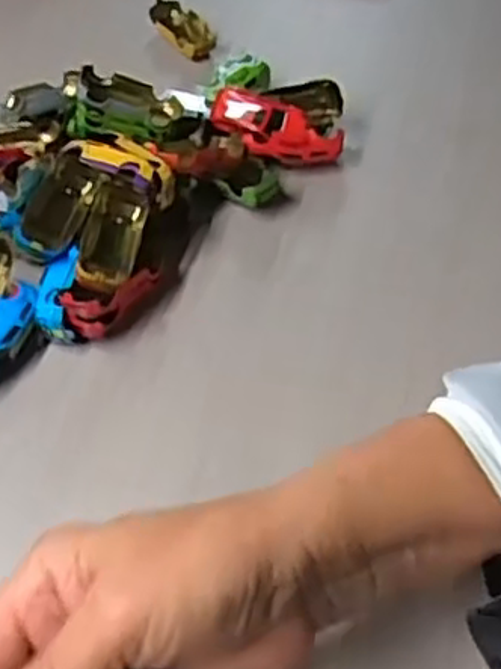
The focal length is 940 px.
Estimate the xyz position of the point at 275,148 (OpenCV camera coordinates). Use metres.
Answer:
(0.015, -0.111, 0.555)

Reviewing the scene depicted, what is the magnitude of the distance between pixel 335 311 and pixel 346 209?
0.233ft

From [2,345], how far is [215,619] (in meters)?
0.22

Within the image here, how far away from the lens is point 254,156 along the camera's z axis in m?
0.56

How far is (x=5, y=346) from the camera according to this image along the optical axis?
0.48 m

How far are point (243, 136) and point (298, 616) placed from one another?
0.32m

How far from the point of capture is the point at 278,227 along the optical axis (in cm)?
54.7

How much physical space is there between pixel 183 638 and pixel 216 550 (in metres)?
0.03

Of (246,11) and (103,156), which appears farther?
(246,11)

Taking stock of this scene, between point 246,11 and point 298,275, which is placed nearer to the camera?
point 298,275

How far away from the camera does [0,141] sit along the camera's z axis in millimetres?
586

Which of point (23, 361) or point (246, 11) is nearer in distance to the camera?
point (23, 361)

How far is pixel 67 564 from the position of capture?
32.0 cm

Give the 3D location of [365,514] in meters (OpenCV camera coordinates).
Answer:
(0.039, 0.061, 0.330)

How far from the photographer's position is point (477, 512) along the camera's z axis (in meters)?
0.34

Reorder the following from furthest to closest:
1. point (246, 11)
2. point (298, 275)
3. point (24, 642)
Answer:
point (246, 11) → point (298, 275) → point (24, 642)

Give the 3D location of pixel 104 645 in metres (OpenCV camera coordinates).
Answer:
(-0.044, 0.093, 0.295)

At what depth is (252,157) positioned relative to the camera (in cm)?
55.6

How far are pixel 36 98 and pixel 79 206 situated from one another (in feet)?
0.32

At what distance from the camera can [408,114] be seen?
600mm

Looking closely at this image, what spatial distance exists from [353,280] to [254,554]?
264 mm

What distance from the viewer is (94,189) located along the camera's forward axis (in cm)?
52.2

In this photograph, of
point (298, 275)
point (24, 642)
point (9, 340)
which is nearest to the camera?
point (24, 642)
